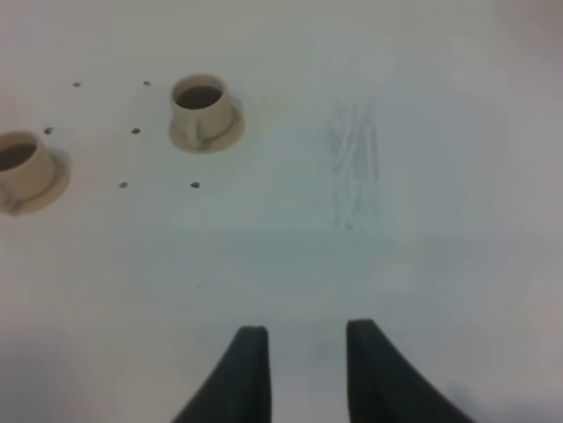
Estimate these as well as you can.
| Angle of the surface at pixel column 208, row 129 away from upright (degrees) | 1 |
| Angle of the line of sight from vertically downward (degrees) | 39 |
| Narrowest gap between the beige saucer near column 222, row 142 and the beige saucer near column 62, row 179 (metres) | 0.094 |
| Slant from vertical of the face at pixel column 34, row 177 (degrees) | 2 |
